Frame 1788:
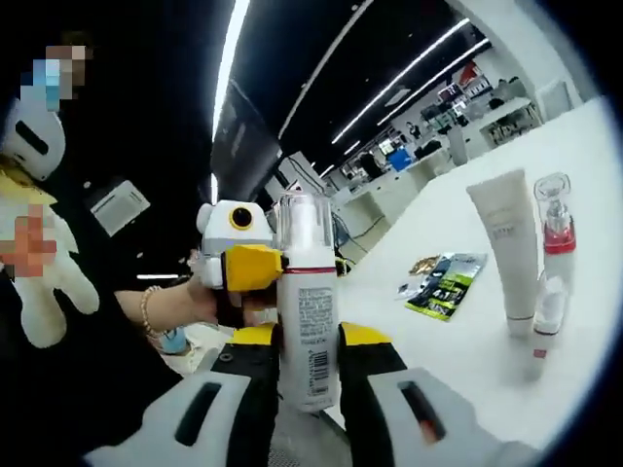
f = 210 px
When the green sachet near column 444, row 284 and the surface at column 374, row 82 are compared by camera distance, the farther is the surface at column 374, row 82.
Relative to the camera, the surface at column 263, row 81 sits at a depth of 2.19 m.
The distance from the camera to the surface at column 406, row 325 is 0.30 m.
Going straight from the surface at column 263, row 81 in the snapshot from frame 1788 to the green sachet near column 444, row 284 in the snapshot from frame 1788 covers 3.00 m.
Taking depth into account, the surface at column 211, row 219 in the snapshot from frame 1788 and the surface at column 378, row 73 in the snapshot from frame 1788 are 4.78 m apart.
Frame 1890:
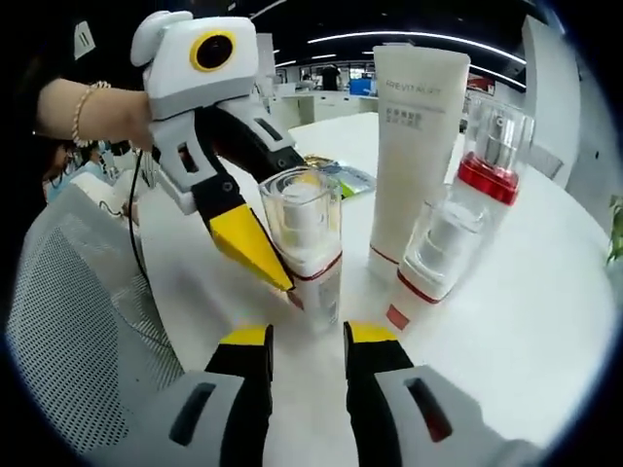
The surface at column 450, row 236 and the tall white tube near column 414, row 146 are 0.07 m apart.
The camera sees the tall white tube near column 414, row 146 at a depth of 0.10 m.
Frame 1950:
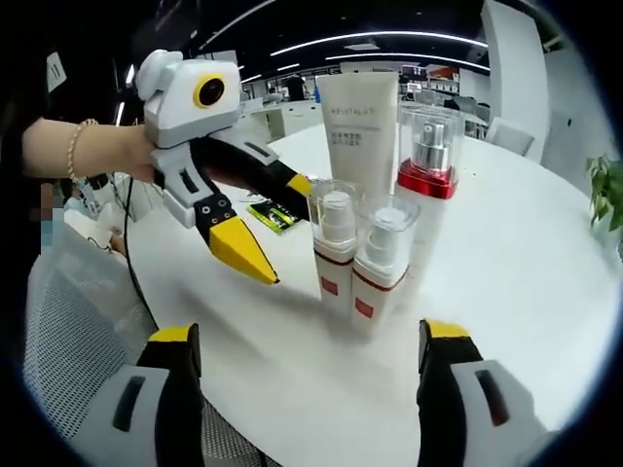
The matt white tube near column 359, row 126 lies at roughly 0.12 m from the camera.
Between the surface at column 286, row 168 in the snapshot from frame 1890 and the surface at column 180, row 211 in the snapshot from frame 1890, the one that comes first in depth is the surface at column 286, row 168 in the snapshot from frame 1890.
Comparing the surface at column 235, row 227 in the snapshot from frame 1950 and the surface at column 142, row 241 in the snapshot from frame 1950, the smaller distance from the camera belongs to the surface at column 235, row 227 in the snapshot from frame 1950.
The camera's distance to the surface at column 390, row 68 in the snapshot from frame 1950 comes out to 3.74 m.
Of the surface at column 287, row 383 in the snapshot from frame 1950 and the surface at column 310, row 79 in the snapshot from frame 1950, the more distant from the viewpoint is the surface at column 310, row 79 in the snapshot from frame 1950.
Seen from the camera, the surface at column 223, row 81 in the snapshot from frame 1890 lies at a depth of 0.10 m.
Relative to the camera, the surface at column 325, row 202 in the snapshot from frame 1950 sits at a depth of 0.11 m.
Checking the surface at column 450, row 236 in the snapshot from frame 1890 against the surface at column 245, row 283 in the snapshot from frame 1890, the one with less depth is the surface at column 450, row 236 in the snapshot from frame 1890.
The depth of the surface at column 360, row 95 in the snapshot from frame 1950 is 0.11 m.
